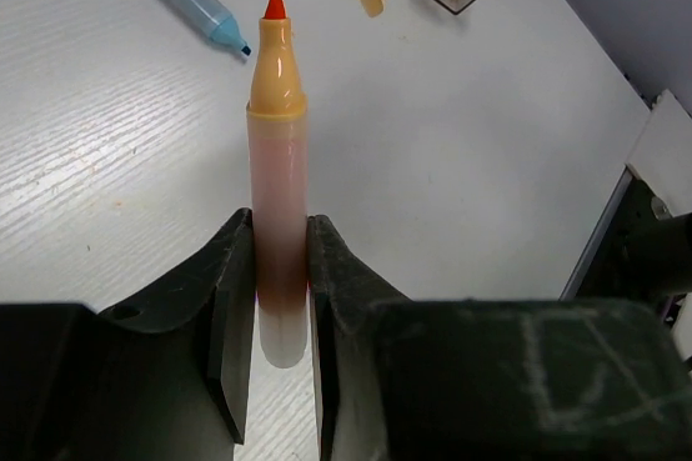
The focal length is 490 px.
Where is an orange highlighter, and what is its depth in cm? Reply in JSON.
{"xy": [277, 104], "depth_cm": 10.9}
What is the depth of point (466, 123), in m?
0.405
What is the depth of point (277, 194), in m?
0.118
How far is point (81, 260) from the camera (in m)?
0.233
